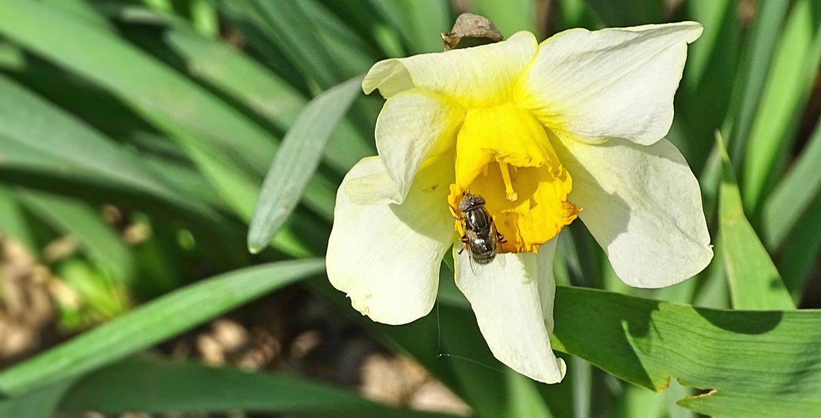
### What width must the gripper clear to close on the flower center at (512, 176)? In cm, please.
About 2.1 centimetres.

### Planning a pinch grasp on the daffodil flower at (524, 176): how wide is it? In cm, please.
About 5.2 centimetres.

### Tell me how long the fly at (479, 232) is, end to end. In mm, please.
About 10 millimetres.

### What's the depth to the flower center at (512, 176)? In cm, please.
About 16.5 centimetres.

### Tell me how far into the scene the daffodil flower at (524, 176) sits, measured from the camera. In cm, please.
About 16.6 centimetres.

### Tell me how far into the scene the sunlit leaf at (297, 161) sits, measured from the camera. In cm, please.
About 16.8 centimetres.

